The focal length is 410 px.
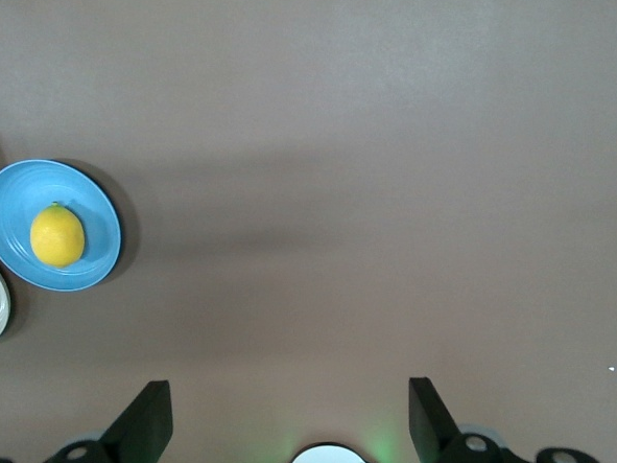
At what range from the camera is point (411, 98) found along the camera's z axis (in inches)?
20.97

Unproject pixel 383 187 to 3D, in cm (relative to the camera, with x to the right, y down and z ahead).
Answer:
(10.6, -6.2, 57.0)

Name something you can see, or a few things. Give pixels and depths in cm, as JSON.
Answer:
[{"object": "blue plate", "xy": [9, 210], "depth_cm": 59.2}, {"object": "lemon", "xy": [57, 236], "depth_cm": 55.1}]

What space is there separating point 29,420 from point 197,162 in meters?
0.575

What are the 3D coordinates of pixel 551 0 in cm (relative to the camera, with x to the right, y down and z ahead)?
(30.0, -28.5, 49.1)

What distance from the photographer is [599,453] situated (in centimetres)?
69.0

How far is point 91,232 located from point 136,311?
0.471 ft

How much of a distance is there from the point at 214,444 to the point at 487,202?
0.619 metres

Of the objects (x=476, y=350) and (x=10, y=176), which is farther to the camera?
(x=476, y=350)

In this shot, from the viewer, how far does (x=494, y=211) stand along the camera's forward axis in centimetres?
57.2

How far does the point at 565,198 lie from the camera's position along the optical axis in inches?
22.08

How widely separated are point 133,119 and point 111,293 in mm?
273

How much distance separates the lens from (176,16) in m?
0.518

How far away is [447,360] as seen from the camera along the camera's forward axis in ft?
2.124

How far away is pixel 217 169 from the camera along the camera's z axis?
57.4 cm

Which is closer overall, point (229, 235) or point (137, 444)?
point (137, 444)

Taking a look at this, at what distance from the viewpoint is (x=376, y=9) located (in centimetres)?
50.4

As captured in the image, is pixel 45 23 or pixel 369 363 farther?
pixel 369 363
